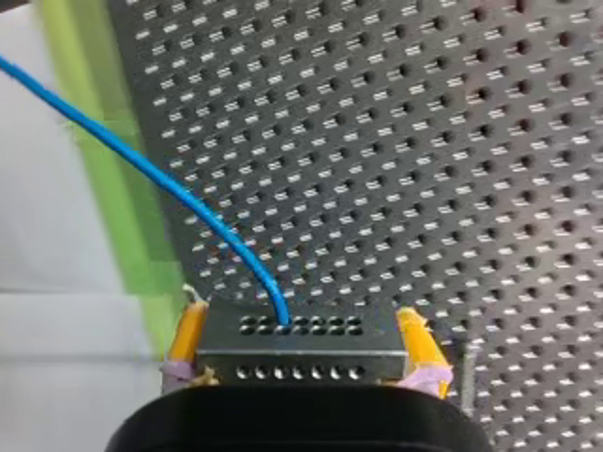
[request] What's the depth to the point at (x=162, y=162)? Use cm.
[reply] It's roughly 37.9 centimeters from the lens.
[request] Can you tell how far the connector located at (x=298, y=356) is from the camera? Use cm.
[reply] It's roughly 11.0 centimeters from the lens.
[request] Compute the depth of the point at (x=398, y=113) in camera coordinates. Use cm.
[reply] About 32.4 centimeters from the camera.
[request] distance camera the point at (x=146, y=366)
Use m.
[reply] The camera is 0.454 meters from the point at (x=146, y=366).
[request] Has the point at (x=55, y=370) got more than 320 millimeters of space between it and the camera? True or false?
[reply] true
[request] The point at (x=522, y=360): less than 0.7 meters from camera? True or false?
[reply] true
